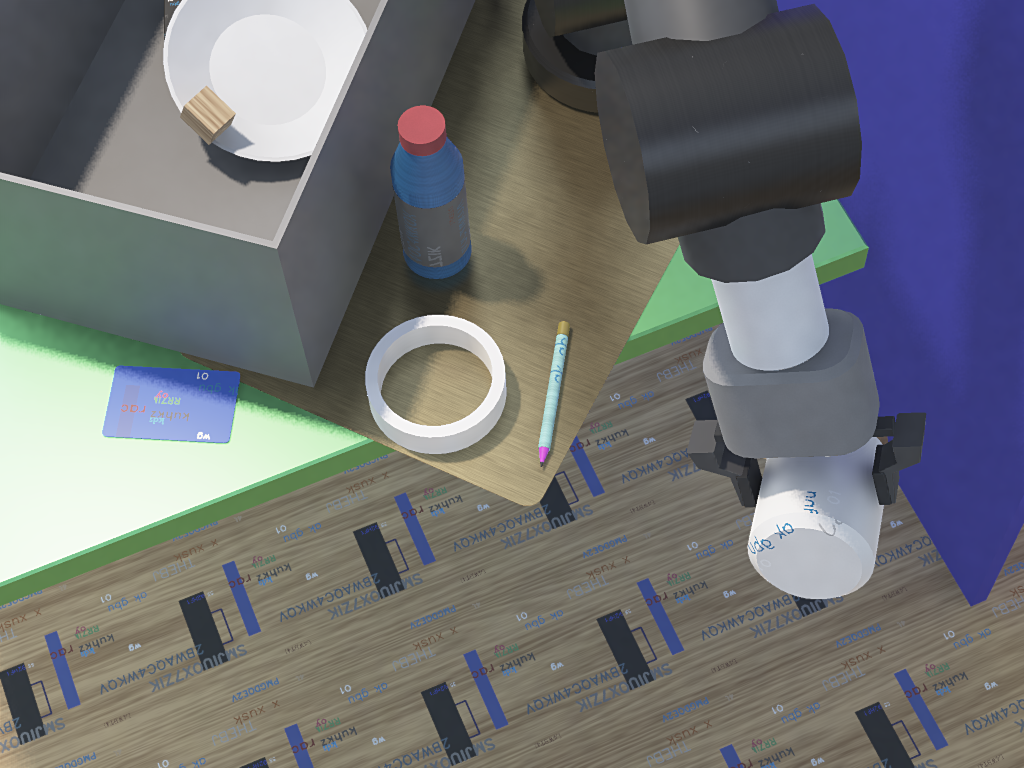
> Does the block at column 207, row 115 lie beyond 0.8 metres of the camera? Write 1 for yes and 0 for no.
1
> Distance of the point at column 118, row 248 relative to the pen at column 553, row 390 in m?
Around 0.30 metres
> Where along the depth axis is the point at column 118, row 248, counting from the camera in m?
Around 1.17 metres
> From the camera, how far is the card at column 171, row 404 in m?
Around 1.25 metres
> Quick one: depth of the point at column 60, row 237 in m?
Around 1.18 metres
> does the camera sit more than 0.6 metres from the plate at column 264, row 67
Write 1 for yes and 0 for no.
1
